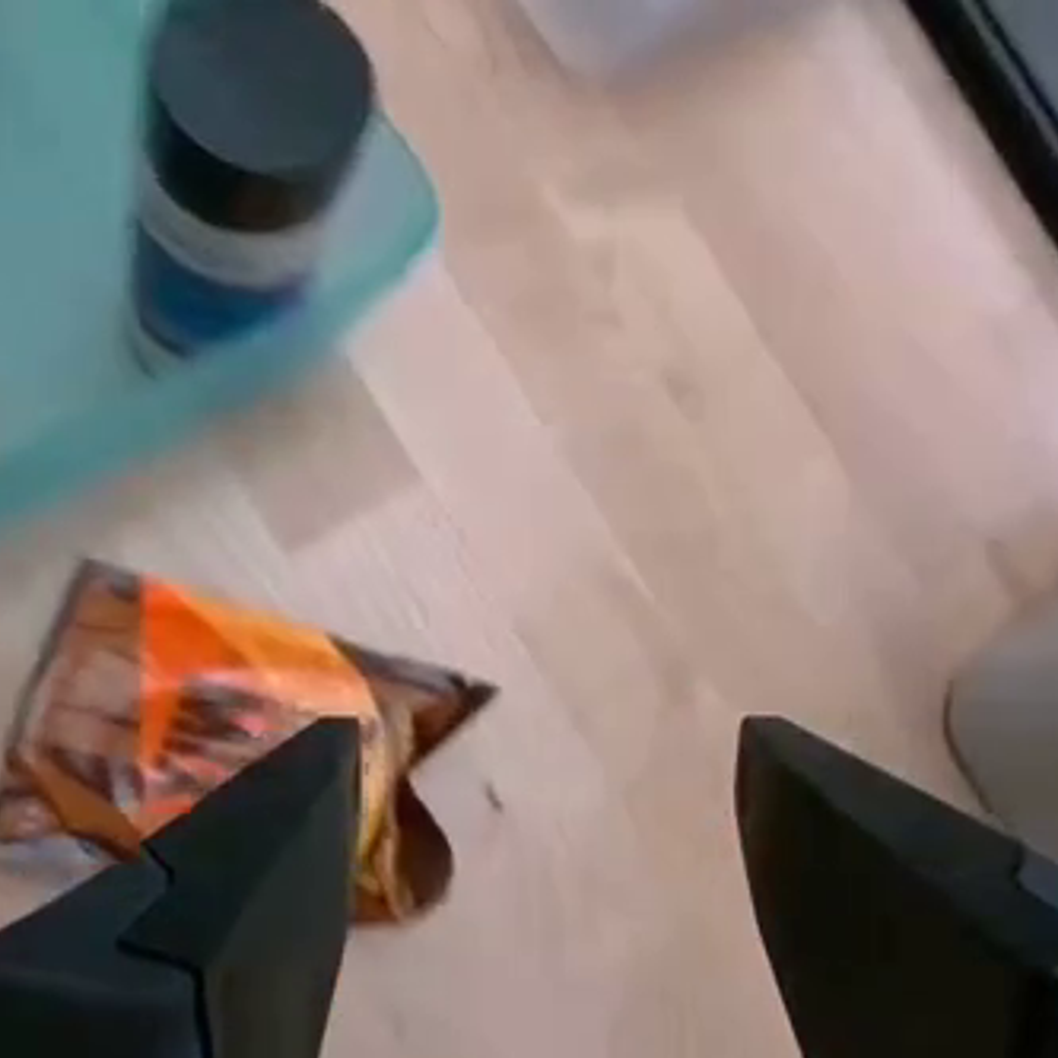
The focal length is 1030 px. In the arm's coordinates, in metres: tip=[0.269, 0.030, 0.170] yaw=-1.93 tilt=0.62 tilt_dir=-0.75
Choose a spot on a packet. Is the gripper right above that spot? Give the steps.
Packet: pixel (217, 729)
Spot straight below the gripper: (311, 779)
Gap right in the picture ~ -0.027 m
Gap up in the picture ~ 0.011 m
Picture right, in the arm's axes = (cos(yaw), sin(yaw)) = (cos(-1.93), sin(-1.93)) = (-0.352, -0.936)
Picture up, in the arm's axes = (-sin(yaw), cos(yaw)) = (0.936, -0.352)
Move = gap right * picture right + gap up * picture up = -0.027 * (-0.352, -0.936) + 0.011 * (0.936, -0.352) = (0.020, 0.021) m
Target = tip + move = (0.269, 0.030) + (0.020, 0.021) = (0.289, 0.051) m
Distance to move = sqrt(0.020**2 + 0.021**2) = 0.029 m
Lined up (within 0.02 m)? 0.029 >= 0.02, so no
